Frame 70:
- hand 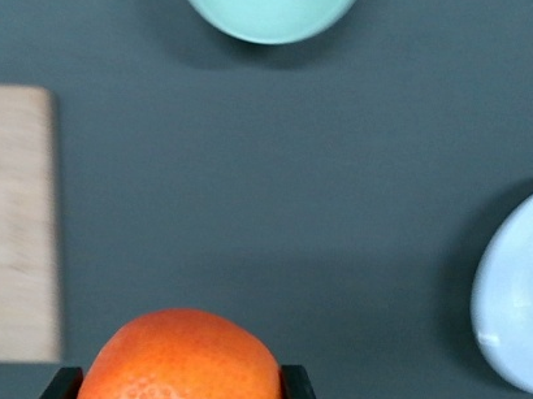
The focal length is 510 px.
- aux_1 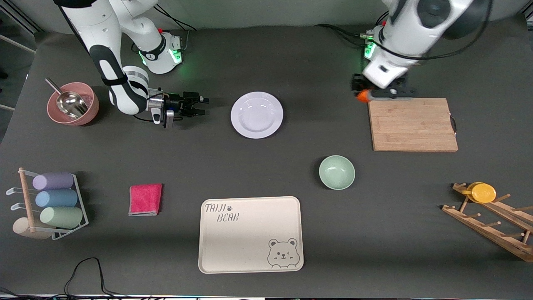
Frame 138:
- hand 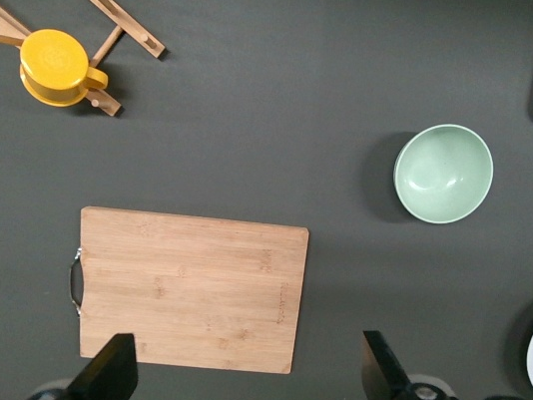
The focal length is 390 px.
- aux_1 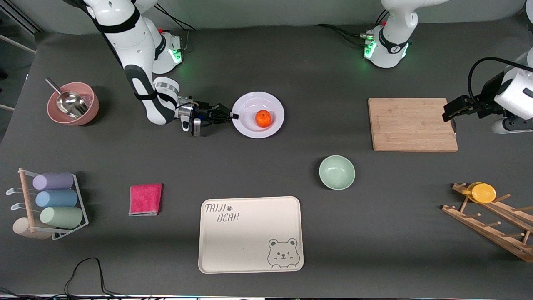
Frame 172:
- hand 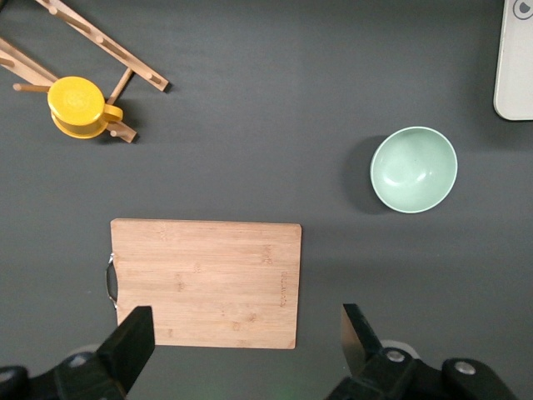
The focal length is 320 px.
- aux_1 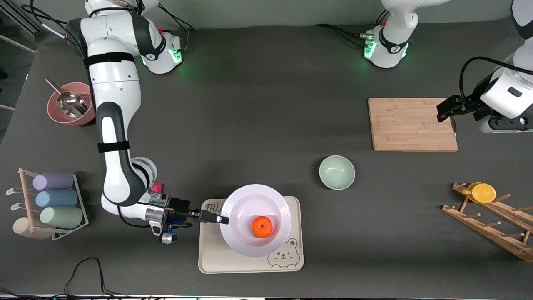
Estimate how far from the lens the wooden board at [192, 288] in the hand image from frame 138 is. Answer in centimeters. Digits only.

58.1

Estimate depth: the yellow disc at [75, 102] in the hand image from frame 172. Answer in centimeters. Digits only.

43.1

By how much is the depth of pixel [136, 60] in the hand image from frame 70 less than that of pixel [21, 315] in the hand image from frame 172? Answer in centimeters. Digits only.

20.1

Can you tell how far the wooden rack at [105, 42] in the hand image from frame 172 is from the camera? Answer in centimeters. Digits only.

41.7

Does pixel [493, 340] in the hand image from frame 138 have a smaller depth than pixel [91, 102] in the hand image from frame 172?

No.

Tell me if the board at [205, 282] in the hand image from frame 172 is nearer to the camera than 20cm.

No.

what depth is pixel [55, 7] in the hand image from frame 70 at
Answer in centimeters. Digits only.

38.5

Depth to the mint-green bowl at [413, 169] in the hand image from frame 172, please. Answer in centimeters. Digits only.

54.0

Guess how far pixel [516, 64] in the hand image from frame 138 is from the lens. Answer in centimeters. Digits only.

54.7

